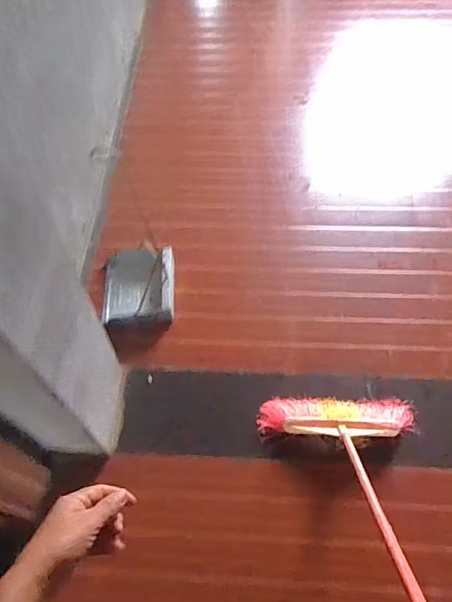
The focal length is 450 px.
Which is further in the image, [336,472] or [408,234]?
[408,234]

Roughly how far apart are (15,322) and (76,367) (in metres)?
0.288

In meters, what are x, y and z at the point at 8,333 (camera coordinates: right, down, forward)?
(-0.335, 0.053, 0.681)

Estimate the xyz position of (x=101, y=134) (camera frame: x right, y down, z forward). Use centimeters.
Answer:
(-44.6, -58.8, 164.4)

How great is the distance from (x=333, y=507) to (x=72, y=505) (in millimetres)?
958

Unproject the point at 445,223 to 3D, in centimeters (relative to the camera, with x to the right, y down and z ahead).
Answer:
(82.0, -28.2, 175.5)

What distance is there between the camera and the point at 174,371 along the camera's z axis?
137.2cm

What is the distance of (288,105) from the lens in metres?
2.207

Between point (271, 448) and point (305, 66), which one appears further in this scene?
point (305, 66)

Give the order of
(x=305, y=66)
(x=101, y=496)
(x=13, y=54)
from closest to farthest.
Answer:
(x=101, y=496)
(x=13, y=54)
(x=305, y=66)

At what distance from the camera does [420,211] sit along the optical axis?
1.772 metres

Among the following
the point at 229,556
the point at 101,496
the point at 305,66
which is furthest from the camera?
the point at 305,66

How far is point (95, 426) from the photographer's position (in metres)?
1.083

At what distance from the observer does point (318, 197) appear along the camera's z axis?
1831mm

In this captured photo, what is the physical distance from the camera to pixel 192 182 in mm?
1929

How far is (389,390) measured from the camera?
1316mm

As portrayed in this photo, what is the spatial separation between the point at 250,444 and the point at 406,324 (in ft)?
2.079

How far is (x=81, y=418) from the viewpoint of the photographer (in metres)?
0.982

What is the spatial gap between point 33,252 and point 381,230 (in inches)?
53.11

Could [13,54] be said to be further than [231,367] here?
No

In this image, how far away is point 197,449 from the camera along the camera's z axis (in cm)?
136.0

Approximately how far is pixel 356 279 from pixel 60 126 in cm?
104.6

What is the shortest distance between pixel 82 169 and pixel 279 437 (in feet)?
3.389
